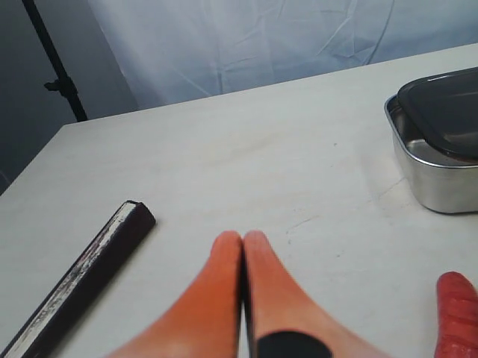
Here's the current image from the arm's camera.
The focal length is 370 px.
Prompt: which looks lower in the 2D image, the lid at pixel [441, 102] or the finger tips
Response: the finger tips

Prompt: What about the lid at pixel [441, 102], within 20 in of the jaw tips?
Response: yes

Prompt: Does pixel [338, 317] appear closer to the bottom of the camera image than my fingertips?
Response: yes

